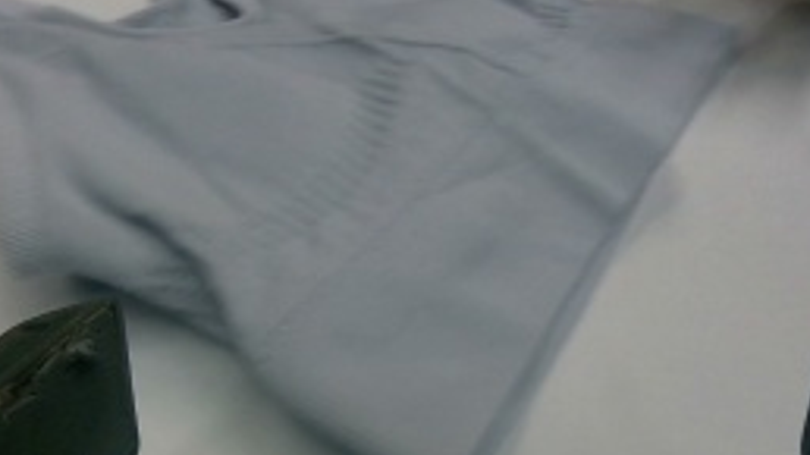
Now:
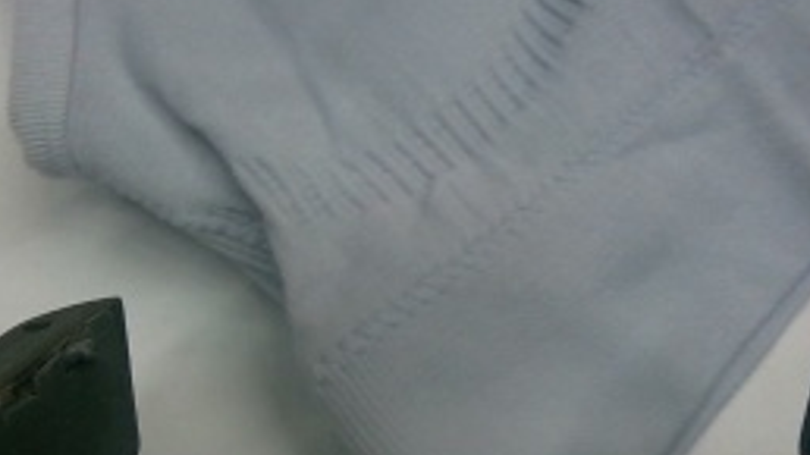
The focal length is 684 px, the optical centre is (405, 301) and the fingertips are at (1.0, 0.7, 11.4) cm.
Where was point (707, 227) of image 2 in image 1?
[517, 229]
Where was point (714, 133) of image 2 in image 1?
[505, 169]
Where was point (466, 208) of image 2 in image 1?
[342, 238]
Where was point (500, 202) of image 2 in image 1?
[365, 231]
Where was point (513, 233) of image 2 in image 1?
[378, 249]
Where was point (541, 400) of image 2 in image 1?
[421, 347]
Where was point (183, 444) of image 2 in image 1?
[161, 450]
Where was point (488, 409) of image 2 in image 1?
[384, 357]
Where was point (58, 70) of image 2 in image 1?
[27, 197]
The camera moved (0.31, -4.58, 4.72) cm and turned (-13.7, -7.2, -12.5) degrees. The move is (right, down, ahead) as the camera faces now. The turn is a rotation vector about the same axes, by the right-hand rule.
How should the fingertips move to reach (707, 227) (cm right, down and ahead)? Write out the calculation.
Match in image 1: (517, 229)
Lens distortion: small
Without the rotation = (517, 229) rotated by (13.7, 7.2, 12.5) degrees = (649, 91)
Parallax in y = 91 - 227 = -136 px
Pixels from centre = 91 - 301 = -210 px
Depth = (focal length * move down - pixels from centre * move ahead) / parallax = (684 * (-4.58) - (-210) * 4.72) / (-136) = (-3132.72 - (-991.2)) / (-136) = -2141.52 / (-136) = 15.7 cm
Right of the camera = (x - centre x) * depth / focal length = (707 - 405) * 15.7 / 684 = 6.9 cm
Down from the camera = (y - centre y) * depth / focal length = (227 - 301) * 15.7 / 684 = -1.7 cm
From the fingertips = (right, down, depth) - fingertips = (6.9, -1.7, 15.7) - (1.0, 0.7, 11.4) = (5.9, -2.4, 4.3) cm
Between the fingers? no
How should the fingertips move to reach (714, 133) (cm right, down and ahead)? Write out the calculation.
Match in image 1: (505, 169)
Lens distortion: small
Without the rotation = (505, 169) rotated by (13.7, 7.2, 12.5) degrees = (655, 20)
Parallax in y = 20 - 133 = -113 px
Pixels from centre = 20 - 301 = -281 px
Depth = (focal length * move down - pixels from centre * move ahead) / parallax = (684 * (-4.58) - (-281) * 4.72) / (-113) = (-3132.72 - (-1326.32)) / (-113) = -1806.4 / (-113) = 16.0 cm
Right of the camera = (x - centre x) * depth / focal length = (714 - 405) * 16.0 / 684 = 7.2 cm
Down from the camera = (y - centre y) * depth / focal length = (133 - 301) * 16.0 / 684 = -3.9 cm
From the fingertips = (right, down, depth) - fingertips = (7.2, -3.9, 16.0) - (1.0, 0.7, 11.4) = (6.2, -4.6, 4.6) cm
Between the fingers? no
